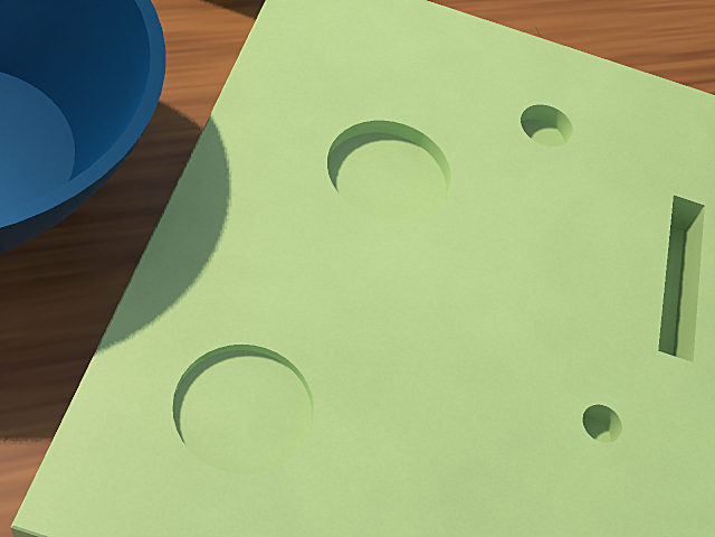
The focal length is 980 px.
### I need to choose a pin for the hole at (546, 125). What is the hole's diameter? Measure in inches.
0.7 inches.

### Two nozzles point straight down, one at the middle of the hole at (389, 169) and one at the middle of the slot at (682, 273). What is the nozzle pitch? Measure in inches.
3.4 inches.

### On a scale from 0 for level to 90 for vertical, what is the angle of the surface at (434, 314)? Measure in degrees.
0 degrees.

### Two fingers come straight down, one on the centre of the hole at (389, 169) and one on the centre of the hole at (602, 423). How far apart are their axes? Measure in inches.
3.6 inches.

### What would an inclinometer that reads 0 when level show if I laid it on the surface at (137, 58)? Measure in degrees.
68 degrees.

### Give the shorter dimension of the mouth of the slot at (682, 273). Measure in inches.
0.4 inches.

